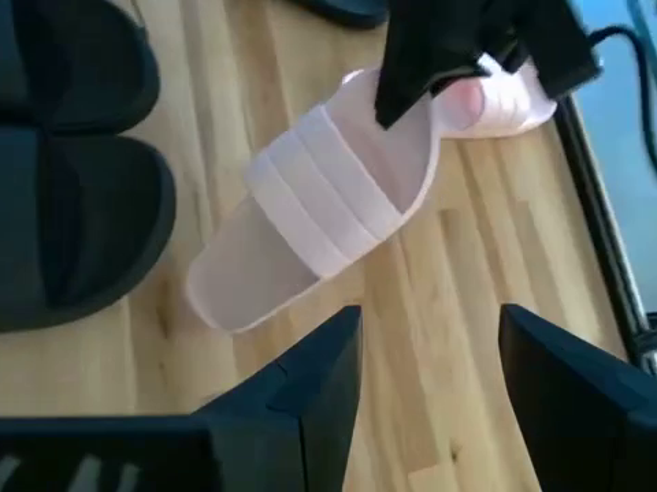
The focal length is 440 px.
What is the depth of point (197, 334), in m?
0.39
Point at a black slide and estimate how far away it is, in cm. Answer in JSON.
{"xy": [62, 202], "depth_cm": 22.9}
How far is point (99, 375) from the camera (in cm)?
23.8
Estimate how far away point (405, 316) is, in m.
0.45
